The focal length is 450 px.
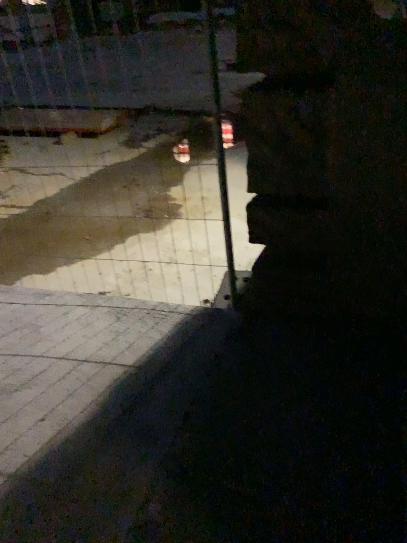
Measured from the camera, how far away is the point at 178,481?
157 centimetres

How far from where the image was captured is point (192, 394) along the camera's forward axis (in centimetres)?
193

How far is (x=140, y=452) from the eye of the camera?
5.59 feet

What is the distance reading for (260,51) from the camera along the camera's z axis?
1.76 meters

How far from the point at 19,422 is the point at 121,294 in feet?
4.26

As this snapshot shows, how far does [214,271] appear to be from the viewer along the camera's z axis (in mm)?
3477

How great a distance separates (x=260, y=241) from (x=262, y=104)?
655mm

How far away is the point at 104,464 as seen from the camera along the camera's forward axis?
1.68 metres

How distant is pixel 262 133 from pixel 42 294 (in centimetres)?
174

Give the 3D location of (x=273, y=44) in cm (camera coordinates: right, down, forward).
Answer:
(27, -84, 172)

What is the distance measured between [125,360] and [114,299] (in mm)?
617

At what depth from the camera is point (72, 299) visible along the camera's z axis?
8.96 feet

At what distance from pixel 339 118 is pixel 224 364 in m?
1.15

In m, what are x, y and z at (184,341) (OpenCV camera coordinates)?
(-0.09, 0.38, 2.24)

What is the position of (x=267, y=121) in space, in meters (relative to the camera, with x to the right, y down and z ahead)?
(0.27, -0.61, 1.88)

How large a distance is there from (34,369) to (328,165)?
1674 mm

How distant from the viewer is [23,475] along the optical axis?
1.69 m

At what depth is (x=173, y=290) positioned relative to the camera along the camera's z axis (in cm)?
322
